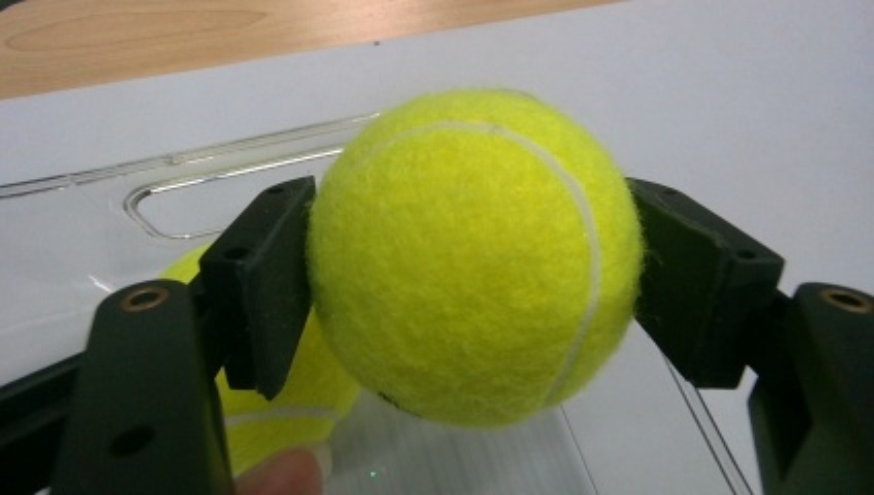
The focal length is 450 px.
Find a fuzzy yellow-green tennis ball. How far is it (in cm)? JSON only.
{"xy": [468, 252], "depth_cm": 7.5}
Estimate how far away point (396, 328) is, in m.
0.081
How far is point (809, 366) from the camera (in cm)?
6.2
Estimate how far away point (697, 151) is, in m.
0.233
